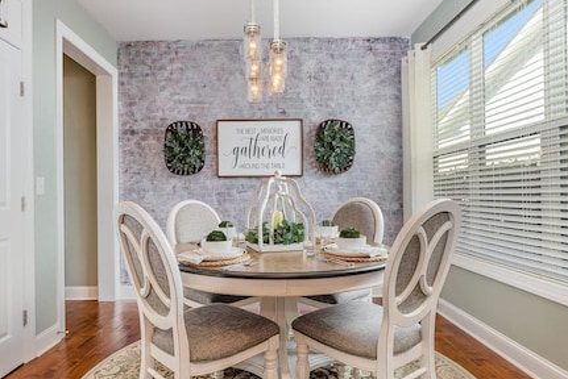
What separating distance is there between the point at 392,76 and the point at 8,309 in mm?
3803

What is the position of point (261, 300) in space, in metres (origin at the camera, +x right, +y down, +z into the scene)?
(-0.13, 0.62, 2.07)

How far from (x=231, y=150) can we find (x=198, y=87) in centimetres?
74

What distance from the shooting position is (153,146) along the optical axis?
3.80m

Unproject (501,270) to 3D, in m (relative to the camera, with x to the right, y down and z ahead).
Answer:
(1.40, 0.53, 2.49)

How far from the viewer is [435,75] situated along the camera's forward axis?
11.4 ft

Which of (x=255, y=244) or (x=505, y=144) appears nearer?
(x=255, y=244)

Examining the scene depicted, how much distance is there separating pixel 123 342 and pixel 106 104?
7.59ft

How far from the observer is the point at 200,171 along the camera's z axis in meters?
3.81

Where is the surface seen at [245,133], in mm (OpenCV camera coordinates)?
(-401, -570, 3816)

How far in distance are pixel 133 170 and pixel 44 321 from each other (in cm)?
172

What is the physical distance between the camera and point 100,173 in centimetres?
367

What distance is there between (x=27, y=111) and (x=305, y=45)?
2.63 meters

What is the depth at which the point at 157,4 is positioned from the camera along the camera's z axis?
3106 millimetres

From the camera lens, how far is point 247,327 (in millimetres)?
1568

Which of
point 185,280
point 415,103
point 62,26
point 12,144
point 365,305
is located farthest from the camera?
point 415,103

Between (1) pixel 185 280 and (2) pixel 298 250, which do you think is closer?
(1) pixel 185 280

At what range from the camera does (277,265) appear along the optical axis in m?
1.55

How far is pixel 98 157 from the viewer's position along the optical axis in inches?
144

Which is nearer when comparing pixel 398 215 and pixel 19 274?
pixel 19 274

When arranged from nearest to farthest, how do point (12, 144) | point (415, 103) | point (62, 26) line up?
1. point (12, 144)
2. point (62, 26)
3. point (415, 103)

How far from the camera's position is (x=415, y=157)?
3579 millimetres

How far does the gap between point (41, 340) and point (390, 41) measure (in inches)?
160
